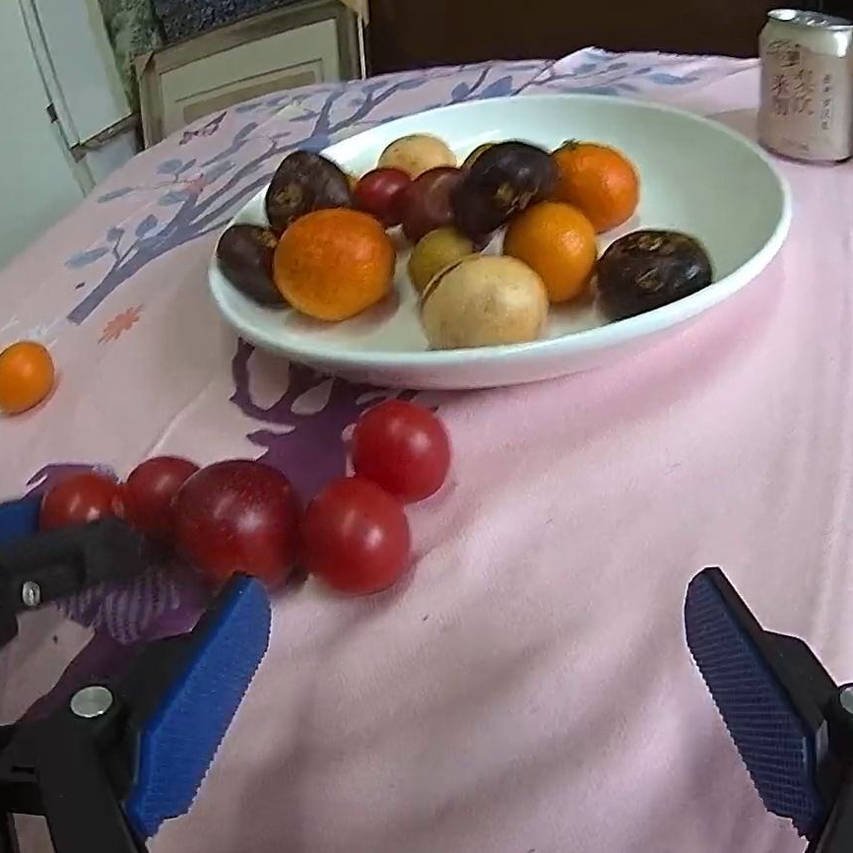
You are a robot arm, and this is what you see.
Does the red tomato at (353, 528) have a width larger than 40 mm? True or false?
false
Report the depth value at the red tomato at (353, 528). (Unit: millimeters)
147 mm
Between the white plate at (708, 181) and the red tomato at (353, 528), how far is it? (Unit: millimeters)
231 mm
